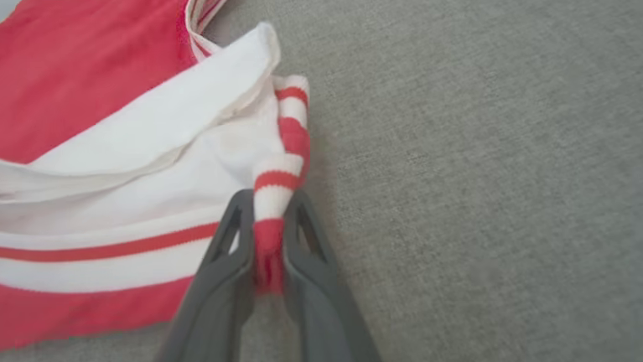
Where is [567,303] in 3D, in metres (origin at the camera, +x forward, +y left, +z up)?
(0.107, -0.062, -0.031)

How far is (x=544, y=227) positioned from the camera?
0.119 metres

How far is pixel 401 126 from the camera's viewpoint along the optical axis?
0.490 ft

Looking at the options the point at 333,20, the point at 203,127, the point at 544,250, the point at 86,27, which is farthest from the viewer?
the point at 86,27

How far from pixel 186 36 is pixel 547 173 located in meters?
0.178

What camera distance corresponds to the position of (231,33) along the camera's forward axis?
211 mm

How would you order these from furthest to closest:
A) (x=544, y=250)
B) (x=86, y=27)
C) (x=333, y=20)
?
(x=86, y=27) → (x=333, y=20) → (x=544, y=250)

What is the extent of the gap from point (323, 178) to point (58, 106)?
0.483 feet

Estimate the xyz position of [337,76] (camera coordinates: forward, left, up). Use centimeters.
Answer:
(17.1, -0.6, 4.3)

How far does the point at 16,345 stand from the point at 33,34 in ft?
0.679

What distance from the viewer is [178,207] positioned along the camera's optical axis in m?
0.131

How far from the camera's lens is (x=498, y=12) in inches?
6.80

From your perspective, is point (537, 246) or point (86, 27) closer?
point (537, 246)

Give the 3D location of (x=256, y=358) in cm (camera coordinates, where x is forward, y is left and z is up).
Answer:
(11.5, 1.9, -5.1)

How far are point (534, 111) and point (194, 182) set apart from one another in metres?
0.115

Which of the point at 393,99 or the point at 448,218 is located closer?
the point at 448,218

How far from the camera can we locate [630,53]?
0.482 feet

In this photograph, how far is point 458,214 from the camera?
0.126 metres

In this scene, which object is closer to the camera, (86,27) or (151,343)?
(151,343)

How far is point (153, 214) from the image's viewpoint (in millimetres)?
133

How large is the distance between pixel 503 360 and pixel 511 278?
0.071 feet

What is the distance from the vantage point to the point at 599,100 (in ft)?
0.455

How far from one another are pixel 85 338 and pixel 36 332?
20mm
